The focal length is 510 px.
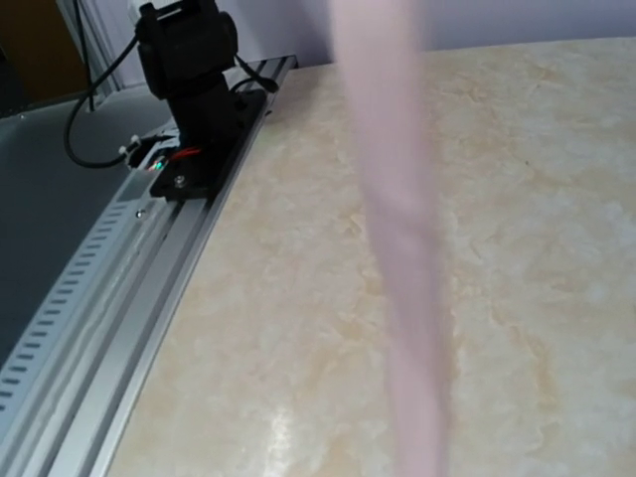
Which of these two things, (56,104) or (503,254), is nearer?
(503,254)

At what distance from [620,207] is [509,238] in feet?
0.29

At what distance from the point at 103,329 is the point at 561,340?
0.30 meters

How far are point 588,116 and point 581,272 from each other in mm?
199

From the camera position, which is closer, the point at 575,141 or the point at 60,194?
the point at 575,141

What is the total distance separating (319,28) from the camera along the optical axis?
25.51 inches

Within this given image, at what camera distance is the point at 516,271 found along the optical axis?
1.002ft

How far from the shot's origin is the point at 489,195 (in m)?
0.37

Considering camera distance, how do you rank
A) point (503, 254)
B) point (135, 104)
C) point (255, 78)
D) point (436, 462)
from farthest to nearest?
point (135, 104), point (255, 78), point (503, 254), point (436, 462)

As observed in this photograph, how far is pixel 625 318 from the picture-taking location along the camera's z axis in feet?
0.85

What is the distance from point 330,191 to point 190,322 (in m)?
0.16

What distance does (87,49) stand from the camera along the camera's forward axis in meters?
0.70

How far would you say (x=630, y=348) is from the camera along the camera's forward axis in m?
0.24

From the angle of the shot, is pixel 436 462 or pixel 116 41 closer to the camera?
pixel 436 462

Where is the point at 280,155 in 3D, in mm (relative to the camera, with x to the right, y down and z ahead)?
(-31, -79, 478)

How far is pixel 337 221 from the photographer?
1.259 ft

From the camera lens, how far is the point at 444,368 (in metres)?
0.27

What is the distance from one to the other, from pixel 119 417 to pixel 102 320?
0.301 ft

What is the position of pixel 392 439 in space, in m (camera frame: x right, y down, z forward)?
(0.040, 0.101, 0.243)

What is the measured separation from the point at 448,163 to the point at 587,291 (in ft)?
0.55

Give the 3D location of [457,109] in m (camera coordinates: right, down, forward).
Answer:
(0.140, -0.125, 0.472)

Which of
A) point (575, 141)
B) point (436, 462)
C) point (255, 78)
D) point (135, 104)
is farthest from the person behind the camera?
point (135, 104)

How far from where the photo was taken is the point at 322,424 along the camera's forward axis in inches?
10.15
